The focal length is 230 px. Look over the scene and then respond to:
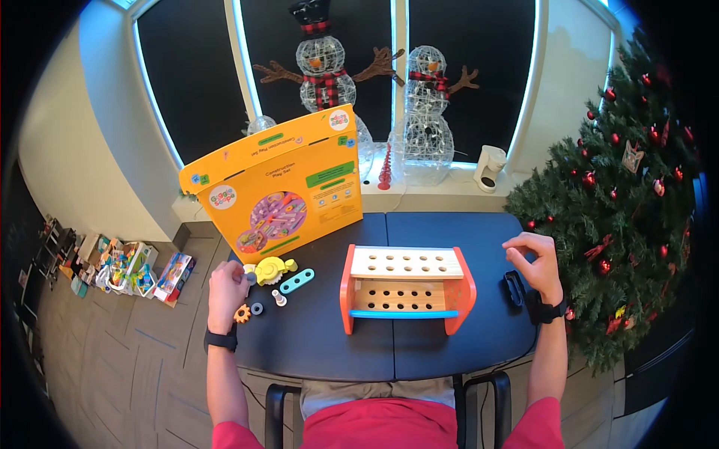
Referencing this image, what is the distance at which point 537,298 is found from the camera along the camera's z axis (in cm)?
30.8

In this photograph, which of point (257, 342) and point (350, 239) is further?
point (350, 239)

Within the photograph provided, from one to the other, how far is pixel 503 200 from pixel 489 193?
103mm

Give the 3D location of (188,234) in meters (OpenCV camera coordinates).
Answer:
(-1.374, 0.028, 1.514)

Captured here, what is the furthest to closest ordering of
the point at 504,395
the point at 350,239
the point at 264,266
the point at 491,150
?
the point at 491,150
the point at 350,239
the point at 264,266
the point at 504,395

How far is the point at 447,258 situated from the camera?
45.1cm

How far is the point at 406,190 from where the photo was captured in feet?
4.24

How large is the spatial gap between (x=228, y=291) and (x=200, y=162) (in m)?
0.26

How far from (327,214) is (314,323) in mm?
292

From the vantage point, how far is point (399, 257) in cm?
46.5

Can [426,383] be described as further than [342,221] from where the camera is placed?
No

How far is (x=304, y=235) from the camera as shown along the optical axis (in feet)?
2.10

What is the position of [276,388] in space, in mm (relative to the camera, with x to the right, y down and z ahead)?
(-184, 362, 415)

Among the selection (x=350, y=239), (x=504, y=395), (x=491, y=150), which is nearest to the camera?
(x=504, y=395)

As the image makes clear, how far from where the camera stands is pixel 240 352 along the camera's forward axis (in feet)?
1.53

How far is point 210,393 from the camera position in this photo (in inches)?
10.53

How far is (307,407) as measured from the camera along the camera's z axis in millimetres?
435

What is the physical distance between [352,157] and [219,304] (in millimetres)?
437

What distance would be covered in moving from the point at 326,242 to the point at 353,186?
182mm

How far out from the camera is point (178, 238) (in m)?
1.40

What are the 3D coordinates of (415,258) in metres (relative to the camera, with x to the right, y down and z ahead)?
(0.121, 0.057, 0.459)

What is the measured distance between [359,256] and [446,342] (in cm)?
29.5

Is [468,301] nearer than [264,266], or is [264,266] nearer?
[468,301]
